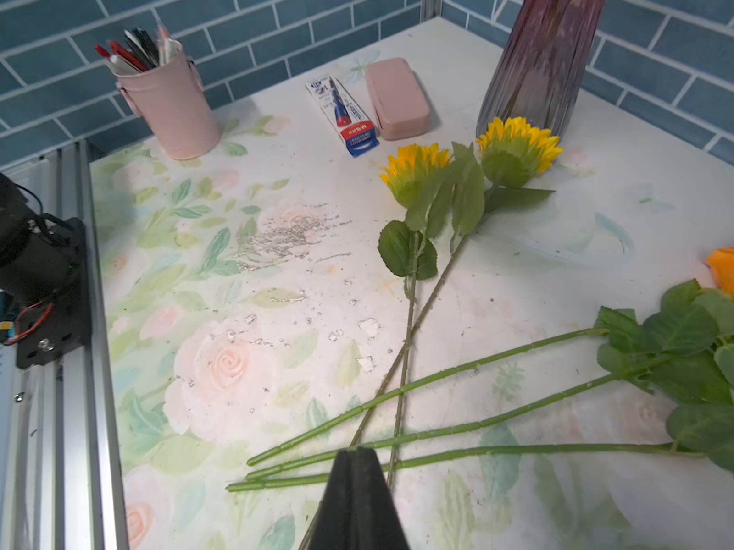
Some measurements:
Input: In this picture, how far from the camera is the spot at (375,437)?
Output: It's 0.256 m away.
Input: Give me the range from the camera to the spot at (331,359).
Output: Its depth is about 0.293 m.
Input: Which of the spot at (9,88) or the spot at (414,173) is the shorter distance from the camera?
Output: The spot at (414,173) is the nearer one.
